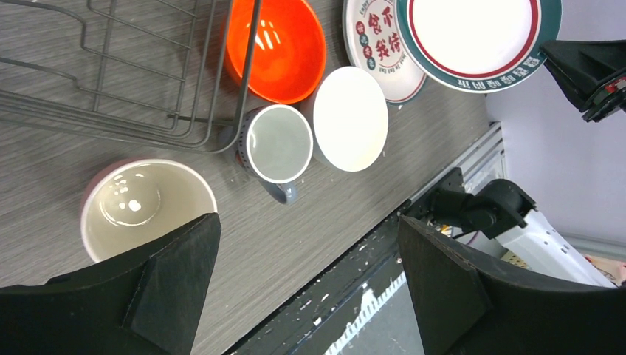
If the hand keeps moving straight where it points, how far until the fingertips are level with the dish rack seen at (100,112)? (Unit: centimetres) 13.1
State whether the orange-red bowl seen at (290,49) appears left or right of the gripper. left
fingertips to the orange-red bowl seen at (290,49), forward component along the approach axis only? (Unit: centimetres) 24.2
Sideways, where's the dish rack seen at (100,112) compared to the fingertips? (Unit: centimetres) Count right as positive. -17.4
